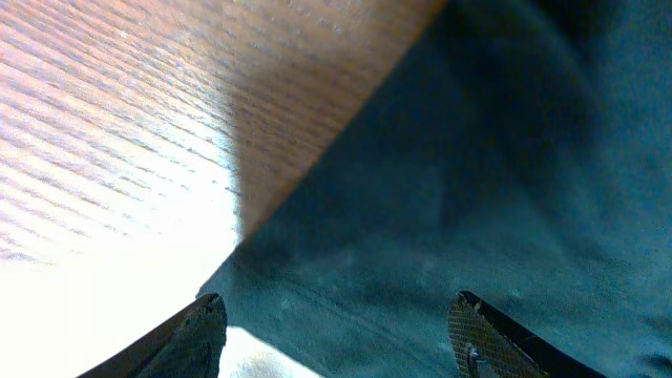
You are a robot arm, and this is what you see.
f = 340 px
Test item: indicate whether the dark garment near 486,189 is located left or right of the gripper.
Right.

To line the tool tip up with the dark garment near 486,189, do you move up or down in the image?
Up.

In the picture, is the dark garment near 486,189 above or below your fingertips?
Above.

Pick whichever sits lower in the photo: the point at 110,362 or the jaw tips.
The point at 110,362.

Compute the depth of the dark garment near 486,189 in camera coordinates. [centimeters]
11.2 cm.

